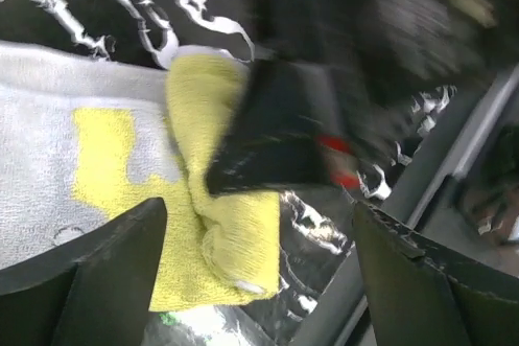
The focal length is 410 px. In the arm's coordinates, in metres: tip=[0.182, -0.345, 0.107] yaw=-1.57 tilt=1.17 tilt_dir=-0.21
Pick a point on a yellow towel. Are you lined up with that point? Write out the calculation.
Yellow towel: at (219, 257)
Spot straight below the gripper: (191, 231)
Offset right in the picture ≈ 0.009 m
Offset up in the picture ≈ -0.014 m
Picture right, in the arm's axes = (cos(yaw), sin(yaw)) = (cos(-1.57), sin(-1.57)) = (0.001, -1.000)
Picture up, in the arm's axes = (-sin(yaw), cos(yaw)) = (1.000, 0.001)
Move = offset right × picture right + offset up × picture up = 0.009 × (0.001, -1.000) + (-0.014) × (1.000, 0.001) = (-0.014, -0.009) m
New position = tip + move = (0.182, -0.345) + (-0.014, -0.009) = (0.168, -0.354) m
Distance to move = √((-0.014)² + (-0.009)²) = 0.017 m
Lined up (within 0.02 m)? 0.017 < 0.02, so yes
